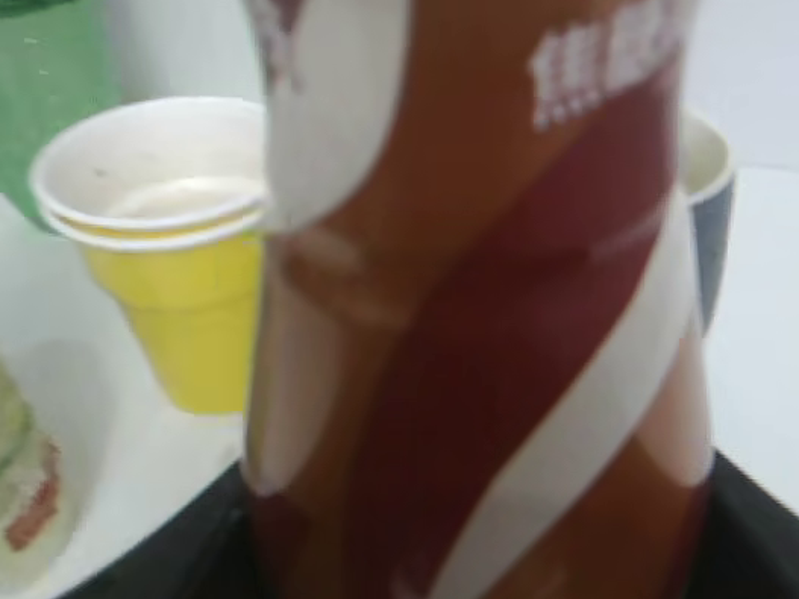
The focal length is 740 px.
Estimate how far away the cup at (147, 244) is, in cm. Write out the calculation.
True size: about 7.9 cm
Edge pixels: (147, 102), (147, 357)
Size in pixels = 357 - 102 = 255 px
Distance = focal length * true size / size in pixels = 740 * 7.9 / 255 = 22.9 cm
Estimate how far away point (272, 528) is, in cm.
8.5
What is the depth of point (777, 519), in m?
0.09
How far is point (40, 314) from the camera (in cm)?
28.4
